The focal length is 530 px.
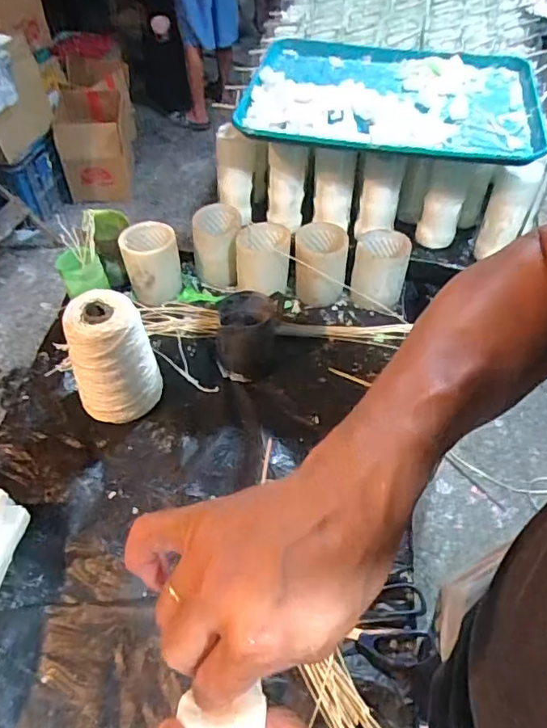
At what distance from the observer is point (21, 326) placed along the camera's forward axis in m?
2.105

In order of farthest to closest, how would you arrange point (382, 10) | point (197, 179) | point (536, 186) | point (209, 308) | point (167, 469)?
point (197, 179)
point (382, 10)
point (209, 308)
point (536, 186)
point (167, 469)

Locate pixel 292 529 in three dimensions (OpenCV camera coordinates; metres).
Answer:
(0.009, 0.076, 0.245)

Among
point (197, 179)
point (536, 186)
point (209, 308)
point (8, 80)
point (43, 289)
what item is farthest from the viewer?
point (197, 179)

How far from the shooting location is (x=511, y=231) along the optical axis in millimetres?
885

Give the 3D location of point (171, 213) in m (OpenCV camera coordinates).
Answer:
(-0.499, -0.733, 2.619)

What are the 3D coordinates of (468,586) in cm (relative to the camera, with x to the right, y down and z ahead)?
(20.9, 23.9, 57.0)

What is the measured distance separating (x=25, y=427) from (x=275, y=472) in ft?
1.245

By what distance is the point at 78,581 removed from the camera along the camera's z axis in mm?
650

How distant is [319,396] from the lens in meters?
0.823

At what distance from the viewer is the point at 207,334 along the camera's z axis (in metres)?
0.912

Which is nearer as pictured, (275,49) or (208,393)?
(208,393)

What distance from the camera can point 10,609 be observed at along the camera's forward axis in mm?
630

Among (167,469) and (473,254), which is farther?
(473,254)

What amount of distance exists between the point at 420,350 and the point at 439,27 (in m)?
1.095

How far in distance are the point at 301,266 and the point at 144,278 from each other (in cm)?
26.7

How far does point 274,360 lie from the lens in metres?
0.843

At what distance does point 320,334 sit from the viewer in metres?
0.908

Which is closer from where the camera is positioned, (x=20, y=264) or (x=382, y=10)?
(x=382, y=10)

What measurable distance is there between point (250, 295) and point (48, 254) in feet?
6.186

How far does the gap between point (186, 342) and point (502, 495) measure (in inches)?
43.13

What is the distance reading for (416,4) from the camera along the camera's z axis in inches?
48.09
